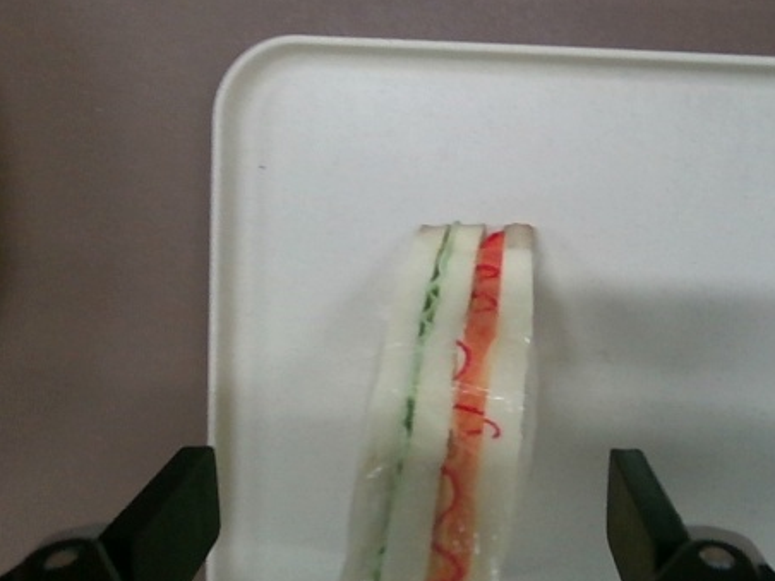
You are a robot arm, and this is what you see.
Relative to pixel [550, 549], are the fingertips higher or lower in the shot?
higher
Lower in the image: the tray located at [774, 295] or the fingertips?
the fingertips
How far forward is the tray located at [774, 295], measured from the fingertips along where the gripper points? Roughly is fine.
~101 mm
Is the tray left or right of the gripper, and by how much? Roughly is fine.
right 133 mm
